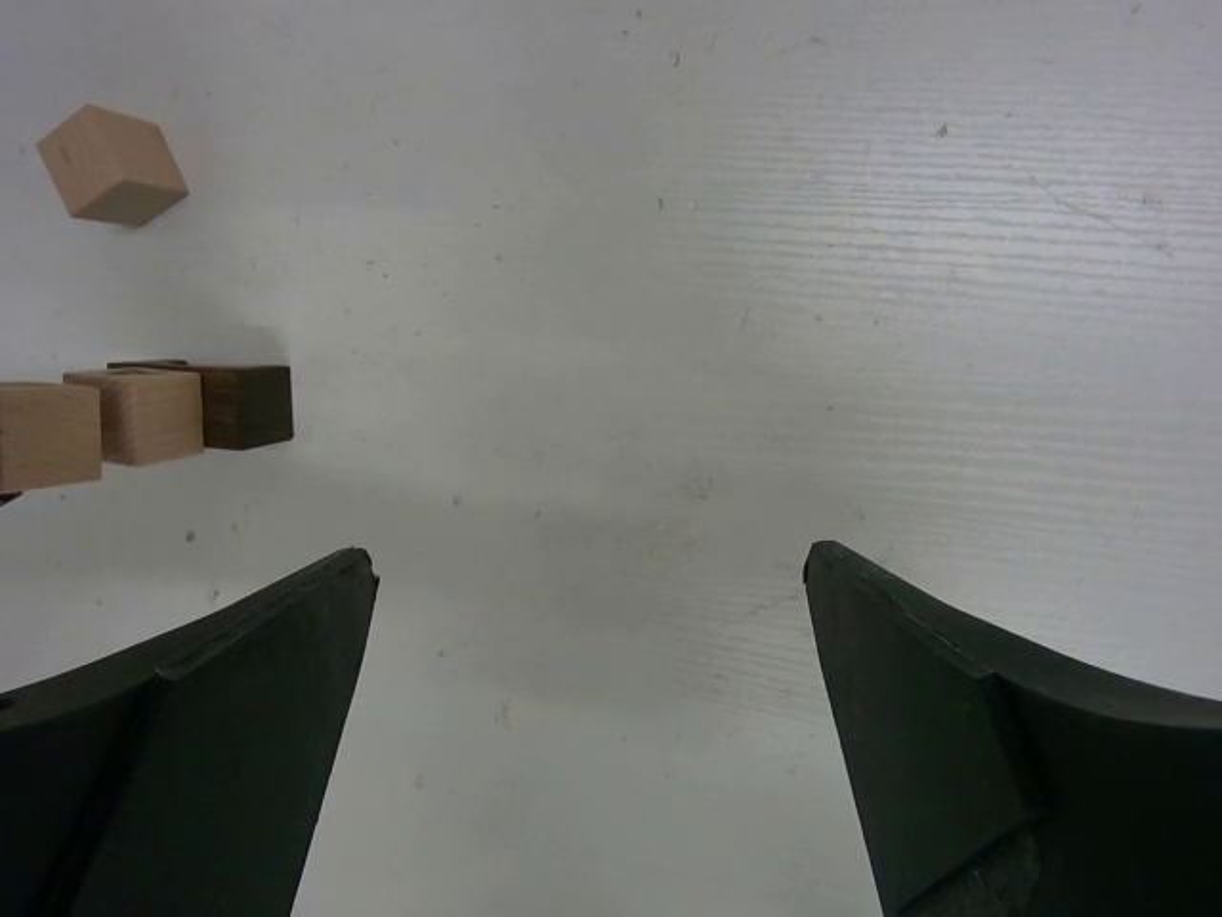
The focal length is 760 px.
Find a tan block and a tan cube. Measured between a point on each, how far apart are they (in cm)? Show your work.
Tan block: at (48, 421), depth ≈ 21.7 cm
Tan cube: at (111, 167), depth ≈ 26.4 cm
Gap across the image ≈ 9.4 cm
Depth gap = 26.4 - 21.7 = 4.7 cm
Total distance = √(gap across the image² + depth gap²) = √(9.4² + 4.7²) = 10.5 cm
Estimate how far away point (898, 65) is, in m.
0.220
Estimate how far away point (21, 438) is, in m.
0.212
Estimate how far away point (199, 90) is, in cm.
28.2
